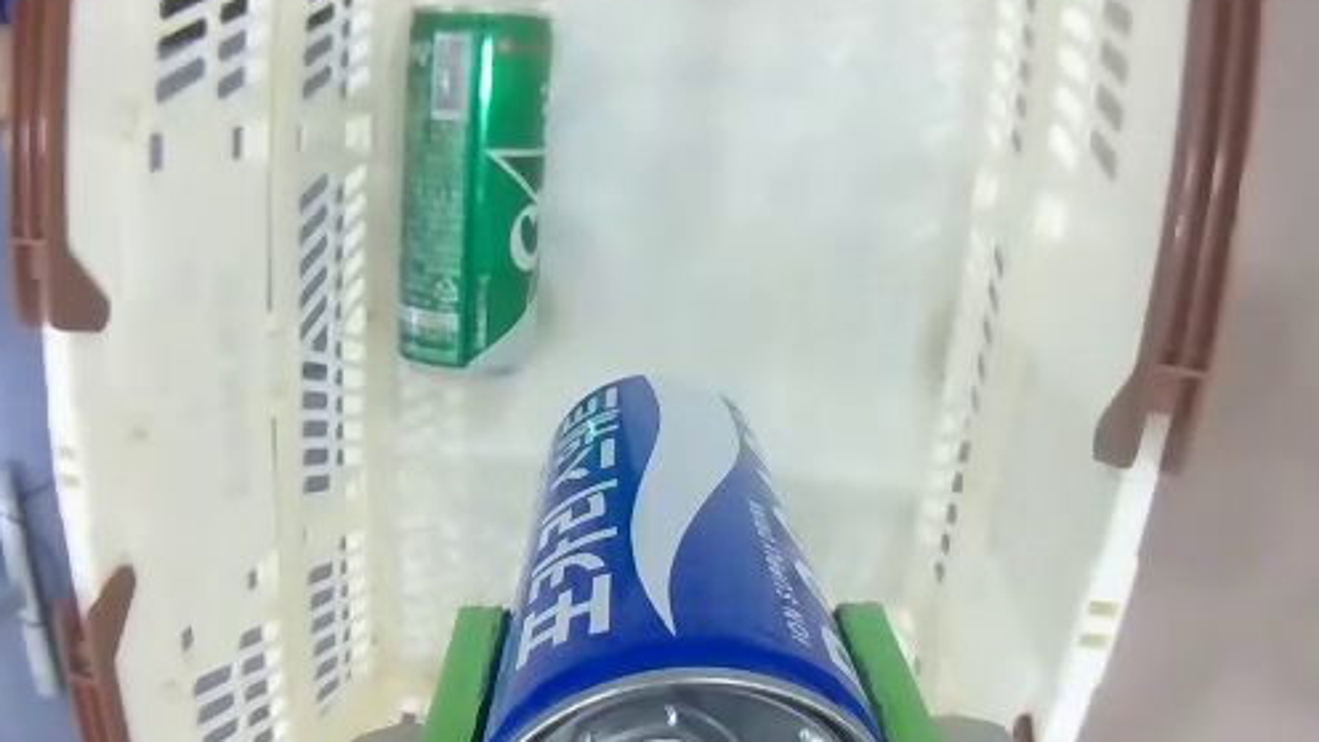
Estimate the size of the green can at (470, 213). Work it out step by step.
Actual span ≈ 12.3 cm
Opposite edges: (461, 367), (482, 14)
Apparent span = √((482 − 461)² + (367 − 14)²) = 354 px
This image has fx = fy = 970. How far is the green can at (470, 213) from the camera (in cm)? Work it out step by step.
Depth = focal length × actual span / apparent span = 970 × 12.3 / 354 = 33.7 cm
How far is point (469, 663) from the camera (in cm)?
12.9
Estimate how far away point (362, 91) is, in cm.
34.7
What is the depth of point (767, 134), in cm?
34.7
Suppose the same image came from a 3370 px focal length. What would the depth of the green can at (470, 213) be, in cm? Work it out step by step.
Depth = focal length × actual span / apparent span = 3370 × 12.3 / 354 = 117.1 cm
